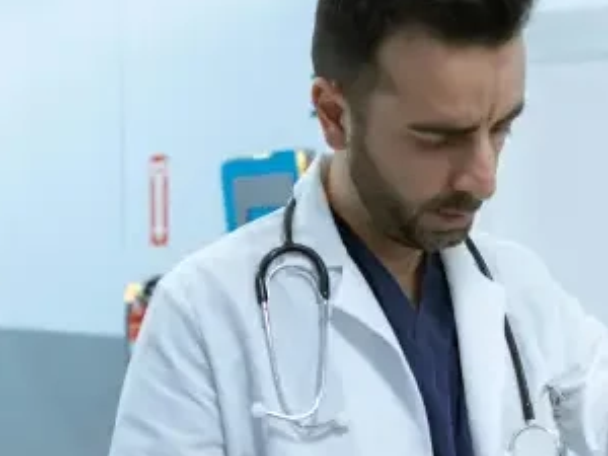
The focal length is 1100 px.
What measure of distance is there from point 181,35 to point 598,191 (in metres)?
1.35

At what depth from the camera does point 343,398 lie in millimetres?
942

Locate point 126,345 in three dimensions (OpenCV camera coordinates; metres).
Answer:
(-0.54, 0.36, 3.28)

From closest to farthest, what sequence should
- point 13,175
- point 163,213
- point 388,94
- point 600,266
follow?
point 388,94 → point 600,266 → point 163,213 → point 13,175

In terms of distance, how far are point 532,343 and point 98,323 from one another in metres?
2.55

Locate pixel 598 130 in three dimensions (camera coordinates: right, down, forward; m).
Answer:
(0.63, -0.21, 2.40)

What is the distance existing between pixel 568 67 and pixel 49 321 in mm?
1993

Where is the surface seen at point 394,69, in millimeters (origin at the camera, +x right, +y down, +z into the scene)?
(71, -125, 886)

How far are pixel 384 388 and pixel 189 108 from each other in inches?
89.7

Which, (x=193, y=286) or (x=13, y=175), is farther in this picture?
(x=13, y=175)

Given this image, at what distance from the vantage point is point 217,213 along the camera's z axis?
304cm

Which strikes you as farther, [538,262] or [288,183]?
[288,183]

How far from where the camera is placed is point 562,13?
7.92 ft

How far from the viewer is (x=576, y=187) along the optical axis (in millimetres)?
2426

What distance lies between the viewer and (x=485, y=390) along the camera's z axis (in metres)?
1.00

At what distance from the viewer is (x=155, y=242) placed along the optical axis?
324 centimetres

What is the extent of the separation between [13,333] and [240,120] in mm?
1340

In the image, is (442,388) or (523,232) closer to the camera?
(442,388)

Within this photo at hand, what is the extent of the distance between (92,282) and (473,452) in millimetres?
2623

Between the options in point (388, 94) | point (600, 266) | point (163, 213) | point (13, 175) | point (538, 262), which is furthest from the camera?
point (13, 175)

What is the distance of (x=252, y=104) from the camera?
9.66ft

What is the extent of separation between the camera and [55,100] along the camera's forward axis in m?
3.64

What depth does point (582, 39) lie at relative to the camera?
239 centimetres
